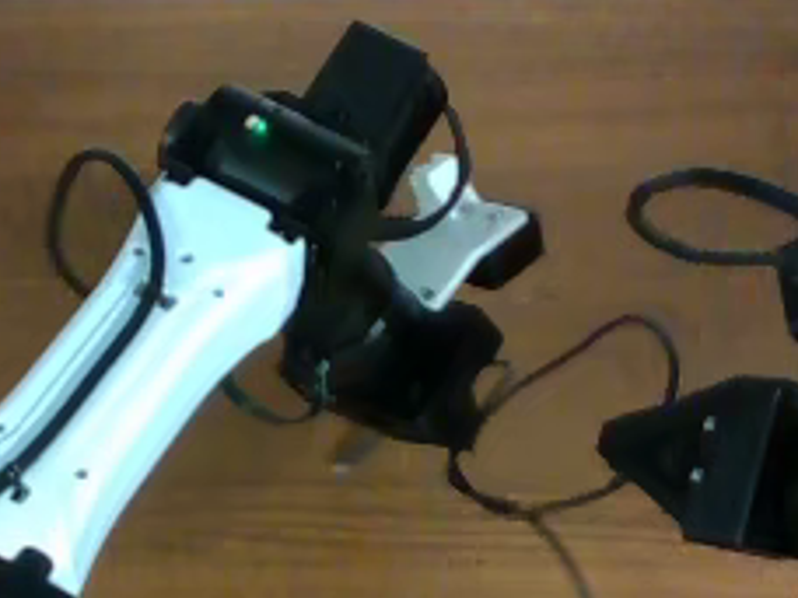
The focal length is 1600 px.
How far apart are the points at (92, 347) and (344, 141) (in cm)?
13.9
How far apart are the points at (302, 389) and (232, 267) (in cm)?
21.4
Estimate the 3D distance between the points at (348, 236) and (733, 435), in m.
0.17
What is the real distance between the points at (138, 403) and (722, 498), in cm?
21.9
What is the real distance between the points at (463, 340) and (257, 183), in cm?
17.3
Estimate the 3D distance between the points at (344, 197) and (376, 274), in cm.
10.0
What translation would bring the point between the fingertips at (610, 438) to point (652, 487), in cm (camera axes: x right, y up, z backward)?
1.0, -2.1, 2.9
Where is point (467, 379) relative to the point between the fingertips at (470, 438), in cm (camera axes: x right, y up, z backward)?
-0.8, 2.9, 3.8
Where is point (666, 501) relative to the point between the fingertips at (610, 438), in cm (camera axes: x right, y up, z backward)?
1.3, -2.7, 3.9
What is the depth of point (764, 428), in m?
0.58
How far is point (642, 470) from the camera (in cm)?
66.5
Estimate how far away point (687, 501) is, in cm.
63.7
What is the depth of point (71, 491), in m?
0.54
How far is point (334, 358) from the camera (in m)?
0.74
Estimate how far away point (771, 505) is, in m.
0.59
